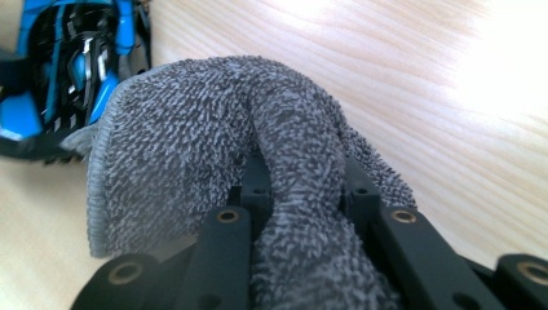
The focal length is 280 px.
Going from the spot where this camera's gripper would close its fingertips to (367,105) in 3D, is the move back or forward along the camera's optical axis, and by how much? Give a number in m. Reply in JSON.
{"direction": "forward", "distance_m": 0.048}

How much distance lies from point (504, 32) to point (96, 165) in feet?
0.80

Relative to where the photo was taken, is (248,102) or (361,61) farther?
(361,61)

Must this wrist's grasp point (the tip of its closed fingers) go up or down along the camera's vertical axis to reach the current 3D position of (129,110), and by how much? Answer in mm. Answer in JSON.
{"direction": "up", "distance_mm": 21}

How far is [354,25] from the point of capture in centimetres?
18.8

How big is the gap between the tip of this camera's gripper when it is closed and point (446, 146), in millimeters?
93

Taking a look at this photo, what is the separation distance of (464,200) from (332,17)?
0.456ft

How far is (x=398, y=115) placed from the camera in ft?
0.52

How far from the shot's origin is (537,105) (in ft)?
0.53

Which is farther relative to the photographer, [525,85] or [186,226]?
[525,85]

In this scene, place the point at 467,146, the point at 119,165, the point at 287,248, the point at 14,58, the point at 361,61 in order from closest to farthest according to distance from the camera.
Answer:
1. the point at 287,248
2. the point at 119,165
3. the point at 14,58
4. the point at 467,146
5. the point at 361,61

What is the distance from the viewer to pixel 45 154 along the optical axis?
0.11 meters

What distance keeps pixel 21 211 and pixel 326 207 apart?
15.2 cm

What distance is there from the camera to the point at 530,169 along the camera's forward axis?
5.69 inches

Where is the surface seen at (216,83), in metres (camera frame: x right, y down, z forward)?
(-0.019, -0.023, 0.091)

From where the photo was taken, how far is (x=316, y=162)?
7.3 cm

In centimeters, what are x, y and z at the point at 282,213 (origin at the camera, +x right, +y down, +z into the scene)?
(0.2, 1.4, 6.8)

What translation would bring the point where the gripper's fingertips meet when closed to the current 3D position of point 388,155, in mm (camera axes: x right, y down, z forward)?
(51, -6, 35)

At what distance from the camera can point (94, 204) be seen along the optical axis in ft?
0.28

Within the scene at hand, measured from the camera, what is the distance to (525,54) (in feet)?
0.58

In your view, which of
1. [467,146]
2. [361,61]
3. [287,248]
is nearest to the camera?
[287,248]

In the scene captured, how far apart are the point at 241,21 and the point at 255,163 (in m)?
0.14

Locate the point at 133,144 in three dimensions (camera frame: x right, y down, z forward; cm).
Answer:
(-4.4, -0.3, 8.8)

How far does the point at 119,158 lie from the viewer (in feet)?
0.28

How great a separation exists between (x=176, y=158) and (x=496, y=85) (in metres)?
0.19

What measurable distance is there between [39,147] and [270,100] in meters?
0.10

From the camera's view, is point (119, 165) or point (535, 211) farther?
point (535, 211)
